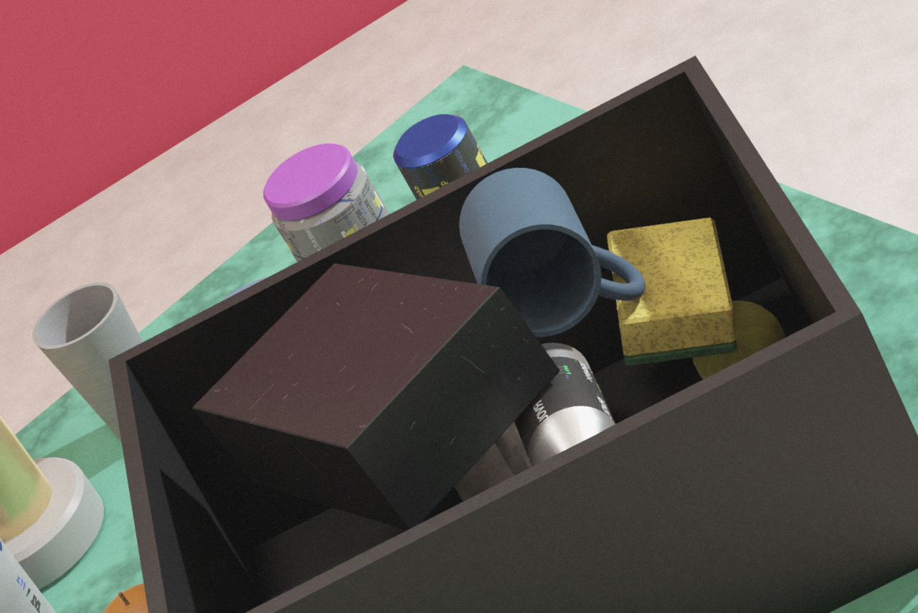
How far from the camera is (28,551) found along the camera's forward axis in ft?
5.493

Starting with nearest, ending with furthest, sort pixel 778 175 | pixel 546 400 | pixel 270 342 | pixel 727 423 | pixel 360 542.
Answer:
1. pixel 727 423
2. pixel 546 400
3. pixel 270 342
4. pixel 360 542
5. pixel 778 175

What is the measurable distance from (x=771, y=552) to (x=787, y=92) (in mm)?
2165

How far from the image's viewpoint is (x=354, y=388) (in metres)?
1.368

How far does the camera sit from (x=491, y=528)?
128.6cm

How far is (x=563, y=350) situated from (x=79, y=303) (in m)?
0.471

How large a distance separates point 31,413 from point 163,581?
2.350 m

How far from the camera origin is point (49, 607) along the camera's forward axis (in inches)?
64.76

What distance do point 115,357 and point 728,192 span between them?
388mm

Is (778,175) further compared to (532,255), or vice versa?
(778,175)

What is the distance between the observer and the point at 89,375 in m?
1.730

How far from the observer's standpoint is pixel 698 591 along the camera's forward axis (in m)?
1.335

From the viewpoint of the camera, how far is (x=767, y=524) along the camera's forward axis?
132.1cm

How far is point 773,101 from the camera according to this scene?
3.435 meters

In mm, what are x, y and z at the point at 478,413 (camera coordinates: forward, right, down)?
(1365, 10, 58)

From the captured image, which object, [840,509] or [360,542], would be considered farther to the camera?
[360,542]

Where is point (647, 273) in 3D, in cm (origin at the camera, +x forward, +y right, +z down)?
(148.7, 11.1, -1.9)
